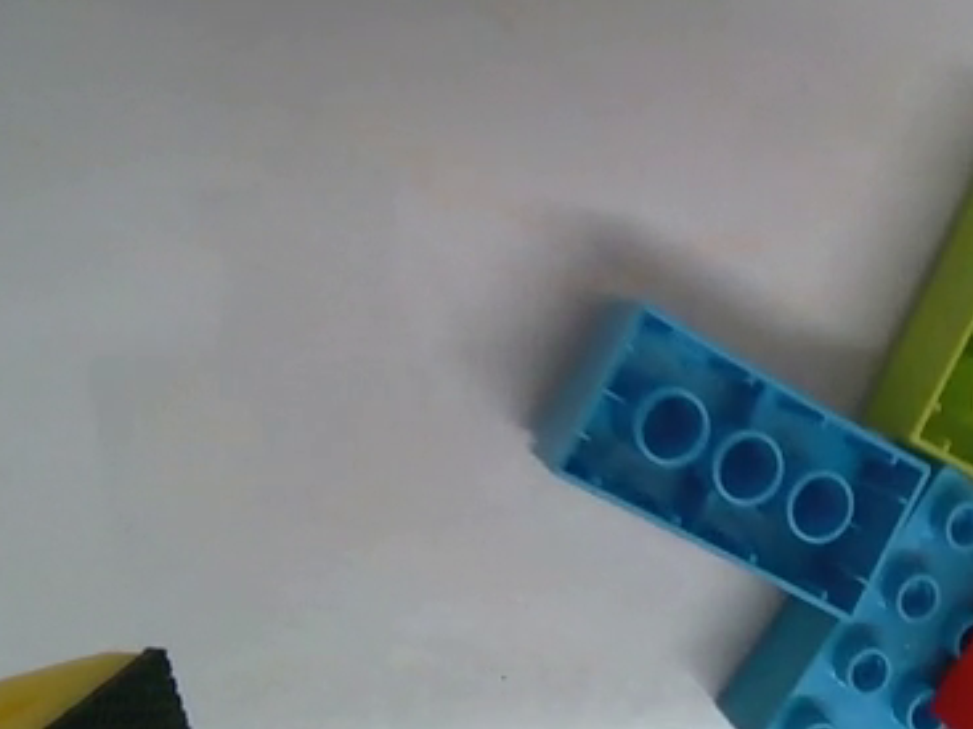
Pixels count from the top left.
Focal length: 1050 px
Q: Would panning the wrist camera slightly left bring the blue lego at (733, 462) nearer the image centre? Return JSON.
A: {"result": "no"}
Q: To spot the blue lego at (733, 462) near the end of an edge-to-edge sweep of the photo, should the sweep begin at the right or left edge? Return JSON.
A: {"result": "left"}
